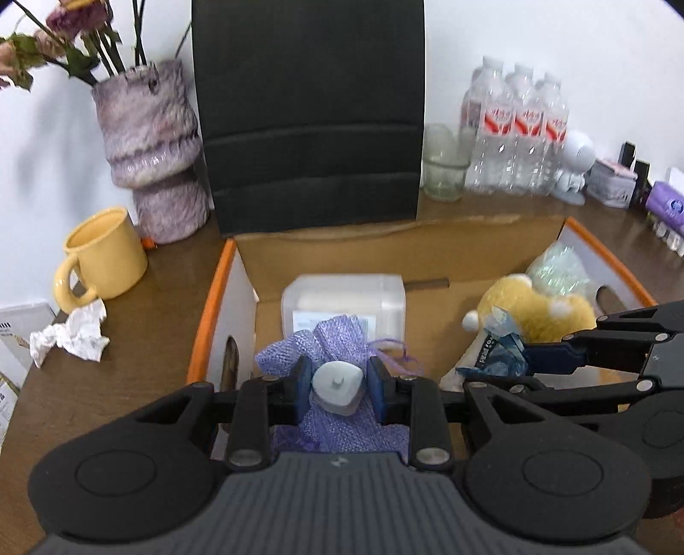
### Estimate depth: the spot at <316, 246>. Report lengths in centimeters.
Approx. 26 cm

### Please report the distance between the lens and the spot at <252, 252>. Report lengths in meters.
Approx. 0.26 m

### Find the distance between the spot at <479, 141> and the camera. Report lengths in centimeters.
Approx. 41 cm

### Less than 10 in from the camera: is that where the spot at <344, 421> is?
Yes

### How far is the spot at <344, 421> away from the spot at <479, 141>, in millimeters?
Approx. 447 mm

